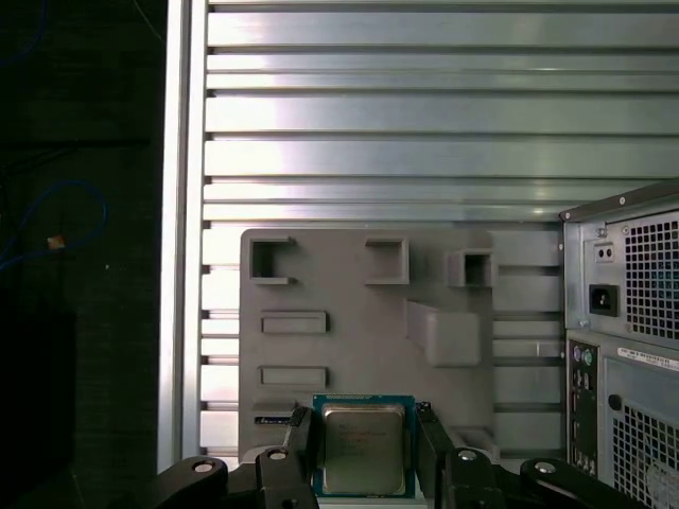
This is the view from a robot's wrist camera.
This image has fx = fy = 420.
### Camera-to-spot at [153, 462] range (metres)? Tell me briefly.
About 1.195 m.

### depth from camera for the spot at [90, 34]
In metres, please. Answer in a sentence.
It's 1.272 m away.

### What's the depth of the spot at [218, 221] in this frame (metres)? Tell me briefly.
About 0.376 m.

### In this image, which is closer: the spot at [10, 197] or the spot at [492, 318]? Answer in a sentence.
The nearer one is the spot at [492, 318].

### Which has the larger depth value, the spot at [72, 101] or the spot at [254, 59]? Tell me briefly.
The spot at [72, 101], I'd say.

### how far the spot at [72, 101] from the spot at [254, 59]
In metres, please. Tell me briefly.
About 1.183 m, straight-line.

